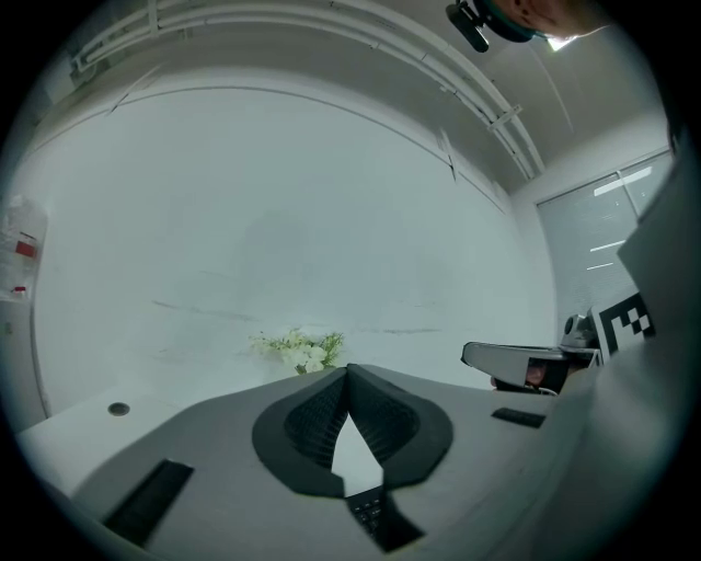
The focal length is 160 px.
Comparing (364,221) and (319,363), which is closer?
(319,363)

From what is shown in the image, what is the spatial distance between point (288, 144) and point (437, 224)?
2.643 ft

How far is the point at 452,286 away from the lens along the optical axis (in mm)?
755

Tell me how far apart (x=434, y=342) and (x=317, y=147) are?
39.42 inches

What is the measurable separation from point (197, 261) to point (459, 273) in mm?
1119

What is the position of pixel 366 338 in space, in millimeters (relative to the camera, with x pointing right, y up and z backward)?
(53, -194, -543)

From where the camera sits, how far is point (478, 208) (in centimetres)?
104.4

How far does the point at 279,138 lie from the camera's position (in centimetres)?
54.3

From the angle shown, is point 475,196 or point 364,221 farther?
point 475,196

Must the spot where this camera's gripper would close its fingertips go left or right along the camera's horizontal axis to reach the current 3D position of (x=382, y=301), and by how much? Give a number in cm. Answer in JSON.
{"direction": "right", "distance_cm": 10.8}

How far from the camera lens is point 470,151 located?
1376 millimetres

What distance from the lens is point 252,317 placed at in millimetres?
429

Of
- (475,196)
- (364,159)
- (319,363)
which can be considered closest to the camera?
(319,363)

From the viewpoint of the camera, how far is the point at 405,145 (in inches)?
33.07

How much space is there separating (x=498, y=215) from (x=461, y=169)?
0.615 m

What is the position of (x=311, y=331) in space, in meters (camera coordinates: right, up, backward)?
(-0.119, -0.154, -0.483)

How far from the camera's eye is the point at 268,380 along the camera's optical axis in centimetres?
41.0

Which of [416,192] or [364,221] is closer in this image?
[364,221]

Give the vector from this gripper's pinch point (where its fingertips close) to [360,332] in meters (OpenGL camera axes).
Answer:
(0.026, -0.120, -0.429)

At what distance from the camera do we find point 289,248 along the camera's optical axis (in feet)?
1.637

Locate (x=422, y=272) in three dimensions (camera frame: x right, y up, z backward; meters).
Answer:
(0.311, 0.039, -0.687)

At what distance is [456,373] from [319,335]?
0.728 meters

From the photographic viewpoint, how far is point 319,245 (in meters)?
0.536

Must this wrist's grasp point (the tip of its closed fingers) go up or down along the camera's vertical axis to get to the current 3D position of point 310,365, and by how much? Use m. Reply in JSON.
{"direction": "down", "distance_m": 0.142}

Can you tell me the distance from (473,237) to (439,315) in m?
0.646

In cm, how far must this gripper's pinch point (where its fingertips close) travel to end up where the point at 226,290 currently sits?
47.7

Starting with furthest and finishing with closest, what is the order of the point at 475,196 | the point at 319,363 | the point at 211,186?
the point at 475,196 → the point at 211,186 → the point at 319,363
